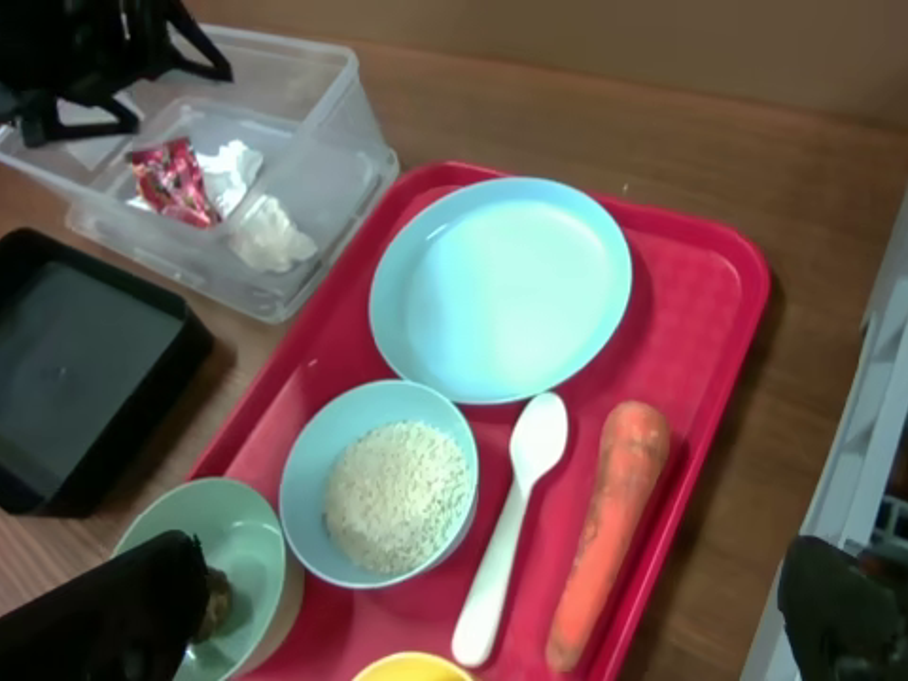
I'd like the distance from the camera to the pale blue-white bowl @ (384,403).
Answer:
38.4 centimeters
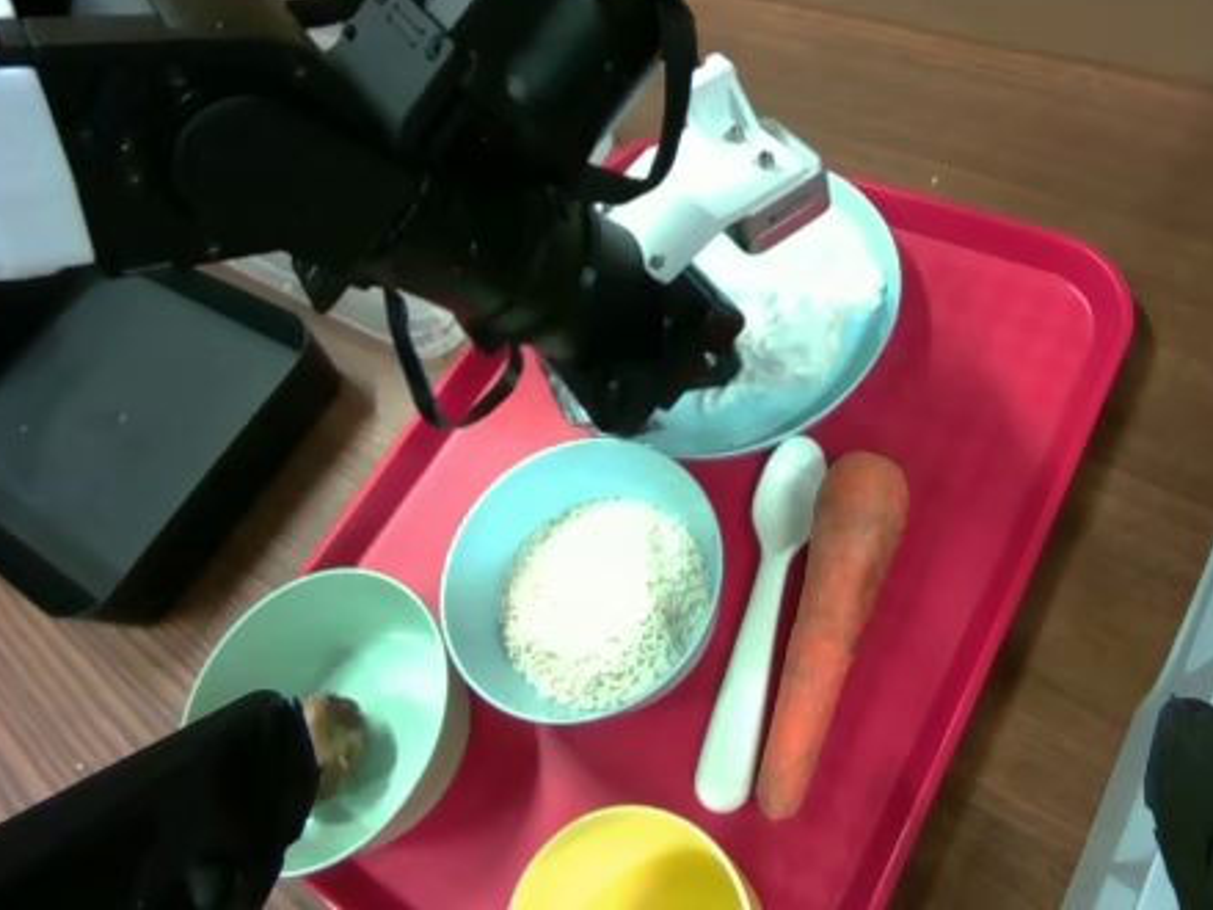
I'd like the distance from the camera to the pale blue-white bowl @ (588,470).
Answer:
39.6 centimeters
